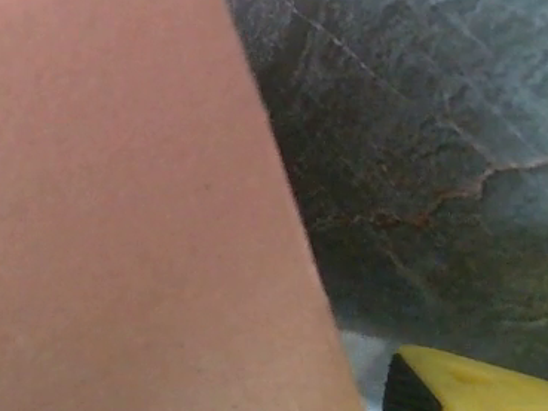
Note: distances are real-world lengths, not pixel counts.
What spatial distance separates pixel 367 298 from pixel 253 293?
58mm

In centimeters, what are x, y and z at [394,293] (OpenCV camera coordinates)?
(2.1, 1.6, 11.1)

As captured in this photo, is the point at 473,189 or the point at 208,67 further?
the point at 473,189

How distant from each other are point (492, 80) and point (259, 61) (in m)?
0.048

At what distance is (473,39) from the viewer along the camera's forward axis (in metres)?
0.069

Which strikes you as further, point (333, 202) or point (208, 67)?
point (333, 202)

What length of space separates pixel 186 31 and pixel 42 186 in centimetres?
2.1

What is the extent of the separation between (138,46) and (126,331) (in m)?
0.029

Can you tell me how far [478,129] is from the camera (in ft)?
0.248

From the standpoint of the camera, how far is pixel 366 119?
9.2 cm

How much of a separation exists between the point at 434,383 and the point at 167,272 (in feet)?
0.137

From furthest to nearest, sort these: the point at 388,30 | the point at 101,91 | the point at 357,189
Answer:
1. the point at 357,189
2. the point at 388,30
3. the point at 101,91

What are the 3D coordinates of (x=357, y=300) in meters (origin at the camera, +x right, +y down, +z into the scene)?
(0.016, 0.019, 0.124)

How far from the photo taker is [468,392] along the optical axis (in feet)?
0.260

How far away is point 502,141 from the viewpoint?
0.074m

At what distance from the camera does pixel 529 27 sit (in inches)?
2.48

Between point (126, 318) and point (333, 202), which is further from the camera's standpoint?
point (333, 202)

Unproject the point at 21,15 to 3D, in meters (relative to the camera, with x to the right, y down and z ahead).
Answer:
(-0.023, -0.018, 0.050)

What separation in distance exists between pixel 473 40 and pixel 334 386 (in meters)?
0.044

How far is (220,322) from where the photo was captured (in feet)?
0.213

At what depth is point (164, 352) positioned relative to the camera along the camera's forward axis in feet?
0.205

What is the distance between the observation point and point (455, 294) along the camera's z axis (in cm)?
9.7

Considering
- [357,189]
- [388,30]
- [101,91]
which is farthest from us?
[357,189]
